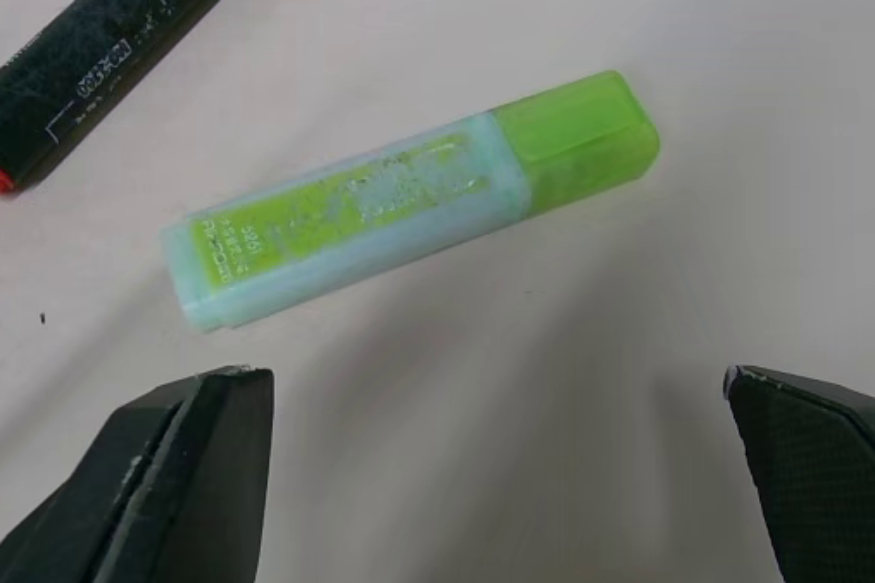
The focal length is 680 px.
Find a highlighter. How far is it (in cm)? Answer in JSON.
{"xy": [409, 199], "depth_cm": 13.7}
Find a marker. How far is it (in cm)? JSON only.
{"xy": [109, 45], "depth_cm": 14.6}
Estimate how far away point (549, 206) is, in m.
0.144
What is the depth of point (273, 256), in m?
0.128
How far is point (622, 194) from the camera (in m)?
0.153
